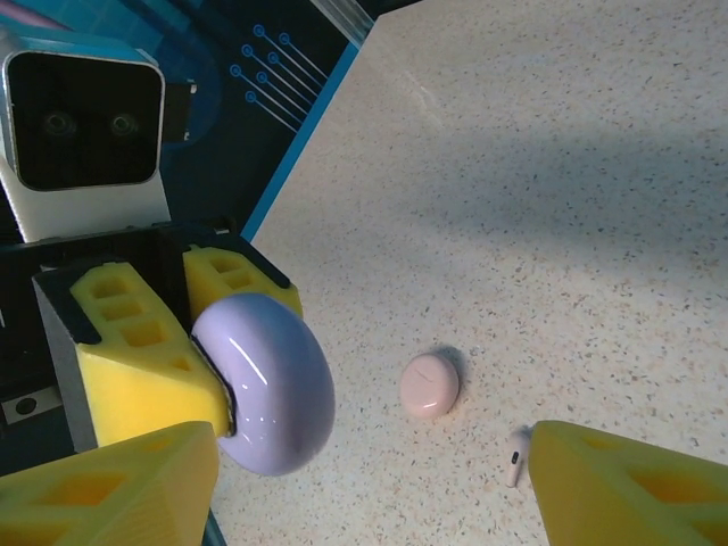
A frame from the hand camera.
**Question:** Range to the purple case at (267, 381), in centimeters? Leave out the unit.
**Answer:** 10.4

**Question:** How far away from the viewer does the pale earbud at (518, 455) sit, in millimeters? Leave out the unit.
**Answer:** 270

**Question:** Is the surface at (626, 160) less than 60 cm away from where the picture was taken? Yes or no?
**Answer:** yes

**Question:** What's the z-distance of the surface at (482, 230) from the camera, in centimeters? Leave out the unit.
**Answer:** 38.1

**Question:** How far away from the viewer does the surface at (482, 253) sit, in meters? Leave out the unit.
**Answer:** 0.371

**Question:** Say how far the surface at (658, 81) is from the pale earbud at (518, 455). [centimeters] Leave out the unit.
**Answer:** 28.6

